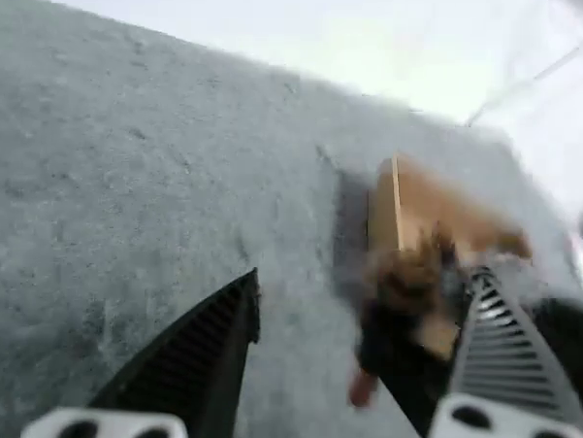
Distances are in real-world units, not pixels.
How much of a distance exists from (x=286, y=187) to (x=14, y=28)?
0.760 feet

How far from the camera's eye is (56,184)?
246mm

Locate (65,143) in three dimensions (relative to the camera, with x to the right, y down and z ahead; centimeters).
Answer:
(-13.9, -4.7, 26.9)

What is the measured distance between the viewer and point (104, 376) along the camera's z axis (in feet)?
0.629

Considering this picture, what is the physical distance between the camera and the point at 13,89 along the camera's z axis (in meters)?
0.278

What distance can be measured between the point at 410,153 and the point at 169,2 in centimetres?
29.4

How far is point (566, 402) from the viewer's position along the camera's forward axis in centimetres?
7.5

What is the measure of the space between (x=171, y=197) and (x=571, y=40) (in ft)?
2.118

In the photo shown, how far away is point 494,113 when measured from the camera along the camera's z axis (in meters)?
0.695

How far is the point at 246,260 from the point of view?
27.6 cm

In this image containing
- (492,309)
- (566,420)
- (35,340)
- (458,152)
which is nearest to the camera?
(566,420)

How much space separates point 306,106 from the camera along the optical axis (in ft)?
1.496

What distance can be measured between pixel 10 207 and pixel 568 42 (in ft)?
2.381

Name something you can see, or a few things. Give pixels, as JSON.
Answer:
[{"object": "cardboard box", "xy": [400, 206]}]

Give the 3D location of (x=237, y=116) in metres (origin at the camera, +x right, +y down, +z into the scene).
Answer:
(-0.047, -0.089, 0.381)

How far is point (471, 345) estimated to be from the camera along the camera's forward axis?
93 millimetres

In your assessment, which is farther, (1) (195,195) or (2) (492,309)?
(1) (195,195)

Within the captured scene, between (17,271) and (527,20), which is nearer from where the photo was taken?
(17,271)
